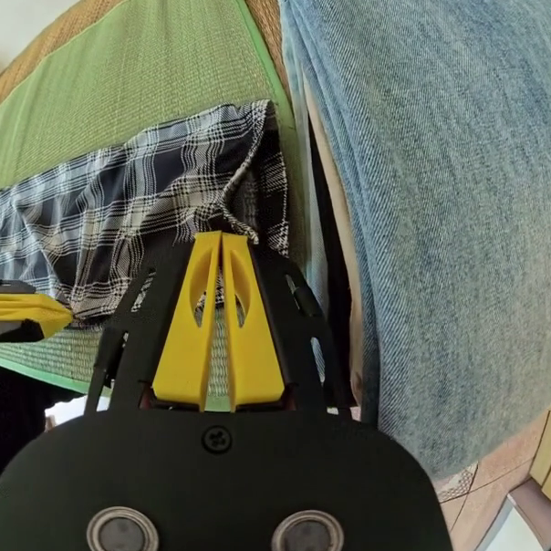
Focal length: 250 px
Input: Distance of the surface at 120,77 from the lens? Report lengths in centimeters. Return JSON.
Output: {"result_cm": 23.6}
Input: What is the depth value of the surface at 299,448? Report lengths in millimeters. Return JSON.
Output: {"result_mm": 50}
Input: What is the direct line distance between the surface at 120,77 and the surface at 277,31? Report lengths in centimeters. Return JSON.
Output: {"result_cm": 22.0}
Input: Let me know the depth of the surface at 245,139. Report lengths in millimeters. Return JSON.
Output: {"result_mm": 176}
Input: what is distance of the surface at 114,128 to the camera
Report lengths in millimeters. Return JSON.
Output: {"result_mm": 229}
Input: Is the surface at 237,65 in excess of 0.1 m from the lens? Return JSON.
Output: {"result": true}
